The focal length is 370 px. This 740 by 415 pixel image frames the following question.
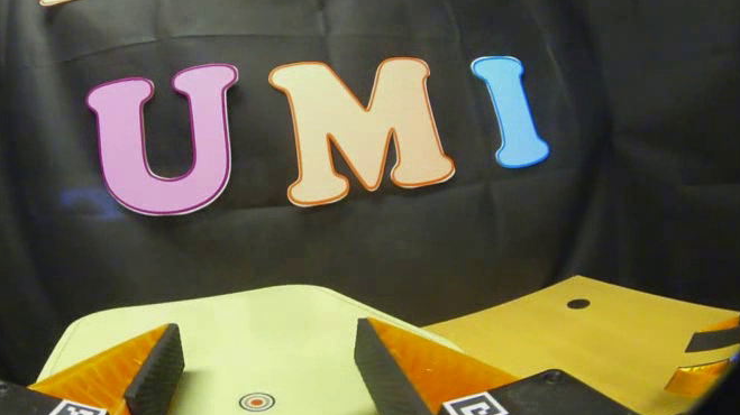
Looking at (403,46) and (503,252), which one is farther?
(503,252)

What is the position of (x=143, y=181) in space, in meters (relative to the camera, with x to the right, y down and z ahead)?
(-0.371, -0.044, 0.507)

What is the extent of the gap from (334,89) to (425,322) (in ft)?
1.834

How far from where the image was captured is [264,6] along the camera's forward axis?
548mm

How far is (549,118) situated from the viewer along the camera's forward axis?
0.781 meters

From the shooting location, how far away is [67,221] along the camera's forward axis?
0.472m

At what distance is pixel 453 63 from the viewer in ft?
2.256

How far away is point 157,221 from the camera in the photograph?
528 millimetres

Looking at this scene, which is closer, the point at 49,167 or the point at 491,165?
the point at 49,167

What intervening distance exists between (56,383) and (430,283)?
0.695 metres

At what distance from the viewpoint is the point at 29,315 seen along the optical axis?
45.2 cm

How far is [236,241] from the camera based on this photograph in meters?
0.577

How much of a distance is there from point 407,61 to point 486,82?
197 millimetres

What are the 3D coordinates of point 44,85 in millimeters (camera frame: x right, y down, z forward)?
(-582, -249, 419)

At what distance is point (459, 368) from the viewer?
0.106m

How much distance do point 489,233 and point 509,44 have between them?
0.490 m

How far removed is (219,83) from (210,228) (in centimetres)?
28.4

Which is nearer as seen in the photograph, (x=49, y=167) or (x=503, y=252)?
(x=49, y=167)

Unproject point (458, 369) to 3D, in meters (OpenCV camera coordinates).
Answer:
(0.033, 0.059, 0.105)

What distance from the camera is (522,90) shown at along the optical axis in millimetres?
750

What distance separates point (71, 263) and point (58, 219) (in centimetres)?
9.7
